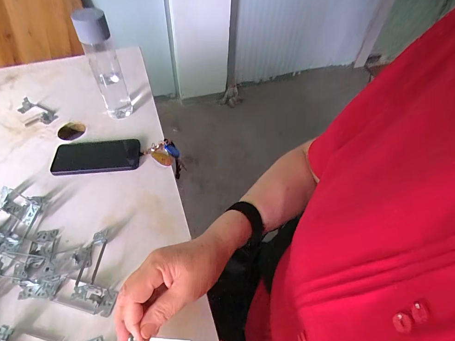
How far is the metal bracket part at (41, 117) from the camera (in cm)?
59.2
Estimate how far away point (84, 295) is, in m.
0.340
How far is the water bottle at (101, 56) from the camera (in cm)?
52.5
